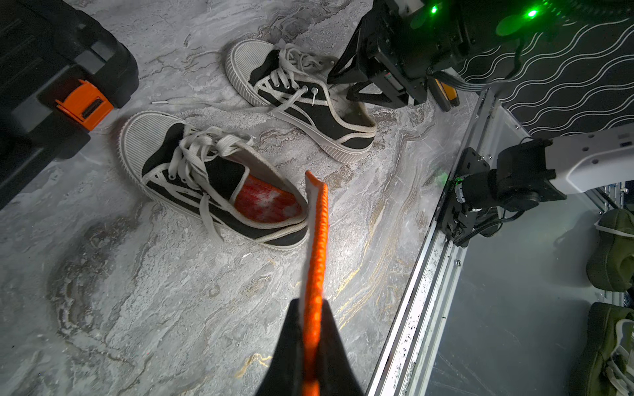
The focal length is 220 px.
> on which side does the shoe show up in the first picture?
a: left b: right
a
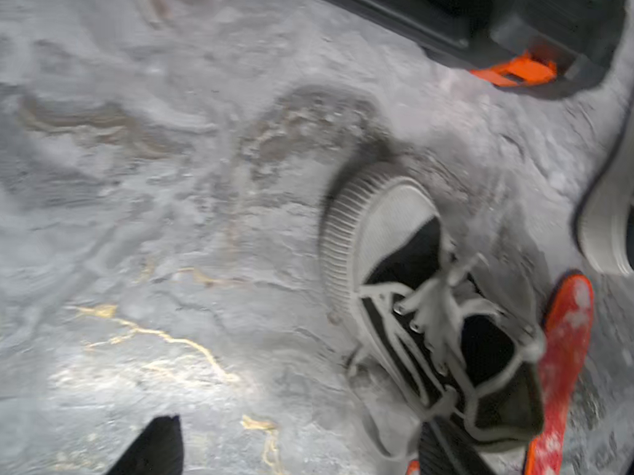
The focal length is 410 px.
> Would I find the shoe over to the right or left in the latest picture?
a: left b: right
b
